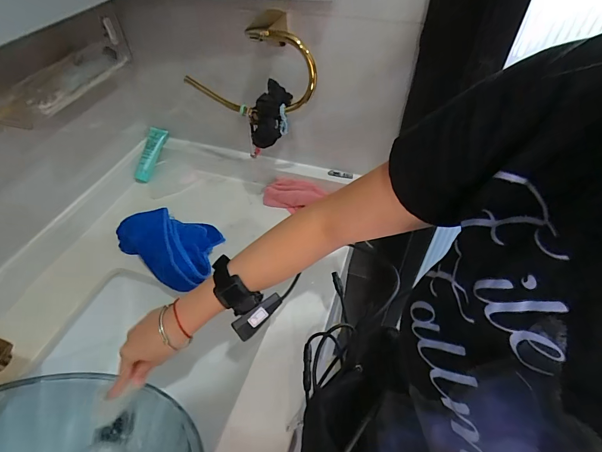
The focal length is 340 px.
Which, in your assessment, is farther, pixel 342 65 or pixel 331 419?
pixel 342 65

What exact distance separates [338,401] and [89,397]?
0.415 m

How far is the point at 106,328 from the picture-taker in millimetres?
637

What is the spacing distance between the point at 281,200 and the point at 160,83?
0.314m

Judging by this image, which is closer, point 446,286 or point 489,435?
point 489,435

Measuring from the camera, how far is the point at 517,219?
0.189 meters

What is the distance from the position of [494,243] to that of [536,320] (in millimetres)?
47

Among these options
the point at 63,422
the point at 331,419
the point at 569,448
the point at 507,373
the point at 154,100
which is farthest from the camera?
the point at 154,100

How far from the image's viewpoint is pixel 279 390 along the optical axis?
17.61 inches

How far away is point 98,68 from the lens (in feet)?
1.744

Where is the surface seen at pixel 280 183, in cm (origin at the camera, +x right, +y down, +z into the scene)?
(-4.2, -8.5, 68.1)

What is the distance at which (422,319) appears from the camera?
0.786ft

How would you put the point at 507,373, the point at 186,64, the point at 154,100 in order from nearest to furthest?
the point at 507,373
the point at 186,64
the point at 154,100

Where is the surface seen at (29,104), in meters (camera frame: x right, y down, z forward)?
(-0.359, -0.161, 0.449)

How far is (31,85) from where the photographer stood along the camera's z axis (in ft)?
1.444

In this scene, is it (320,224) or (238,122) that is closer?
(320,224)

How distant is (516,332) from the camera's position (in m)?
0.178

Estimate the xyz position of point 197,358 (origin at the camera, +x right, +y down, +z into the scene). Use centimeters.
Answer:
(-18.0, 23.0, 59.0)

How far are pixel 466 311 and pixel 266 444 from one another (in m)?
0.337

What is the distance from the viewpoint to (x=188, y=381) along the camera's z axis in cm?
57.8

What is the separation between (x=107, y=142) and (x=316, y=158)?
0.440 m

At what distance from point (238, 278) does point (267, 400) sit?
0.560 ft

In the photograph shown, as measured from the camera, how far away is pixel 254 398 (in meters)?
0.441
